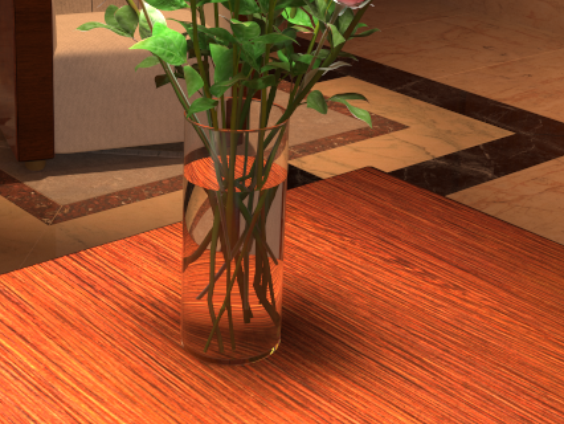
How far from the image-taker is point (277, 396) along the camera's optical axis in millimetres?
1330

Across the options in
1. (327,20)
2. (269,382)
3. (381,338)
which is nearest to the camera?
(327,20)

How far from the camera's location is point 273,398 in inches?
52.2

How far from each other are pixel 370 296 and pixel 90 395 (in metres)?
0.41

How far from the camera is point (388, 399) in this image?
52.4 inches

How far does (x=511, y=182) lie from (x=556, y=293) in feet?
6.20

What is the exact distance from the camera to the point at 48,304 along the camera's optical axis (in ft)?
4.96

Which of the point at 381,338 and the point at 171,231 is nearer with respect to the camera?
the point at 381,338

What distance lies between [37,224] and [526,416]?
6.44ft

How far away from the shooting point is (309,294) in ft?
5.11

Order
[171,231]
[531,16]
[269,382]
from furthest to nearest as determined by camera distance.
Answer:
[531,16]
[171,231]
[269,382]

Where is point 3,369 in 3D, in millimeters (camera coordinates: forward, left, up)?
(1367, 312, -173)

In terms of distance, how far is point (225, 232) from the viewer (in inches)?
51.8

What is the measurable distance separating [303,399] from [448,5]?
177 inches

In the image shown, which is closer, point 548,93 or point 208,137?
point 208,137

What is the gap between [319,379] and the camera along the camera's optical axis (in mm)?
1365

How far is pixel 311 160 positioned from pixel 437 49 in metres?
1.48

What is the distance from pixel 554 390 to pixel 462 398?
4.3 inches

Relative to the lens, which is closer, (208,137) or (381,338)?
(208,137)

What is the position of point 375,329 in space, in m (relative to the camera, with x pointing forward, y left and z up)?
(1.48, -0.12, -0.14)

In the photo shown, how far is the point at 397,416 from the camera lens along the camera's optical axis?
1.30 meters

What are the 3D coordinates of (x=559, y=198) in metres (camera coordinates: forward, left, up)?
(3.34, -0.79, 0.04)

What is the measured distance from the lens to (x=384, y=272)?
5.33 ft
